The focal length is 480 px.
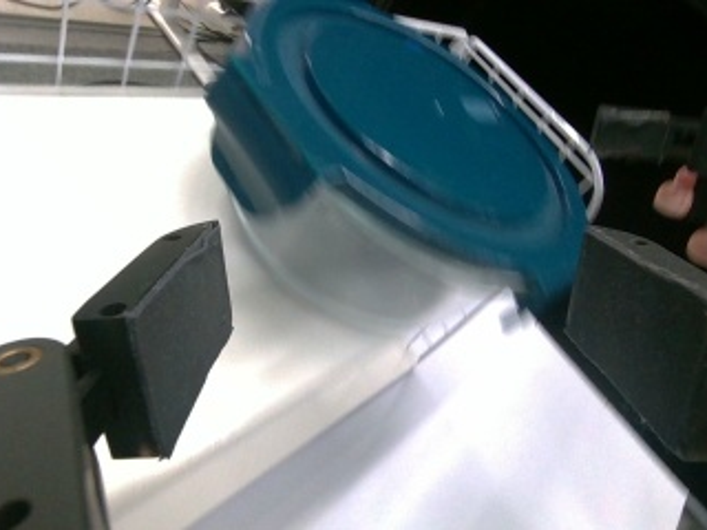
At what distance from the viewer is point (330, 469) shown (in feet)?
1.190

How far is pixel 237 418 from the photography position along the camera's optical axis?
343mm

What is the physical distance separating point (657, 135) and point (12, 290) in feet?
1.339

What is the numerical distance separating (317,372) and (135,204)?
21.6cm

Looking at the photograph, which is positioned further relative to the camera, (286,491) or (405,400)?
(405,400)

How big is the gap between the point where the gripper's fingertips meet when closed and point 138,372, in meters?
0.057

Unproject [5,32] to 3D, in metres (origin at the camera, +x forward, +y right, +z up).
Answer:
(0.467, -0.333, 0.223)

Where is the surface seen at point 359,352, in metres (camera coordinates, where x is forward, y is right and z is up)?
(0.429, 0.005, -0.078)

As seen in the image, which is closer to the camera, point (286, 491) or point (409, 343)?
point (286, 491)

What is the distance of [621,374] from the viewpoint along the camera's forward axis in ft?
0.301

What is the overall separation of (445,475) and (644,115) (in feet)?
1.034

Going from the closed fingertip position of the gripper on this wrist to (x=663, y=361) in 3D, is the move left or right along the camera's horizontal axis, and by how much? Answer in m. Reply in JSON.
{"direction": "right", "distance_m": 0.046}

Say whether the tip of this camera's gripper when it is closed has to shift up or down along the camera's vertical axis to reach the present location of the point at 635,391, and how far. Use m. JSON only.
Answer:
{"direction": "down", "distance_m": 0.029}

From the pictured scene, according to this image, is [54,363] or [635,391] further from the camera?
[635,391]

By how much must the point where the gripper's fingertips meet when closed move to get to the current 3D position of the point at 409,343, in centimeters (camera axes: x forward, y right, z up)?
(36.0, 4.7, -8.1)

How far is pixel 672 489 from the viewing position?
535mm

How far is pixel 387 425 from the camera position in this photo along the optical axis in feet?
1.346

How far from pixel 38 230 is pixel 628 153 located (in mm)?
401

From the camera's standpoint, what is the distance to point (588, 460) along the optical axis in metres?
0.502

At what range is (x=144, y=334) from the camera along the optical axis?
0.243 ft

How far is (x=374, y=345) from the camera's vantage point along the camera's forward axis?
1.450 ft

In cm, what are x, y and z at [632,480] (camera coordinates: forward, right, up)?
(51.4, 30.8, -23.8)

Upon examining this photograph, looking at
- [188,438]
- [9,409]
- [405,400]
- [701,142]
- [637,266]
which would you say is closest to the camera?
[9,409]

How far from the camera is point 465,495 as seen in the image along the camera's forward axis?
40.5 centimetres

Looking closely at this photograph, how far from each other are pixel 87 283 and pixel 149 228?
0.250ft

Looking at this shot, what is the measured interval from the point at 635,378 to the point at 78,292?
0.363 metres

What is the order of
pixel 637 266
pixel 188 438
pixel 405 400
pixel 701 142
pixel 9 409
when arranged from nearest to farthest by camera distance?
pixel 9 409 < pixel 637 266 < pixel 701 142 < pixel 188 438 < pixel 405 400
